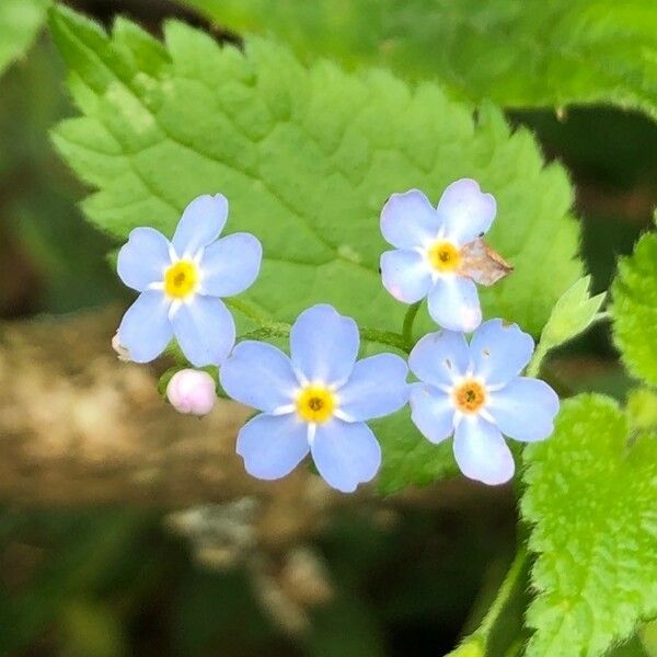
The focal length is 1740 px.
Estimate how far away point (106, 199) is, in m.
0.09
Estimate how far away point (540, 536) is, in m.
0.08
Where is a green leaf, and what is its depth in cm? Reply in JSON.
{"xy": [306, 170], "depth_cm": 9.1}
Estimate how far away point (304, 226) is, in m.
0.09
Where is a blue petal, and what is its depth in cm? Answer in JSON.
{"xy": [324, 345], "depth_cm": 7.3}
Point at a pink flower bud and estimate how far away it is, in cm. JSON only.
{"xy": [192, 392], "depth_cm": 7.3}
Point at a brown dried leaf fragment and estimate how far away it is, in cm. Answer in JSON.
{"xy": [483, 263], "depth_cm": 7.6}
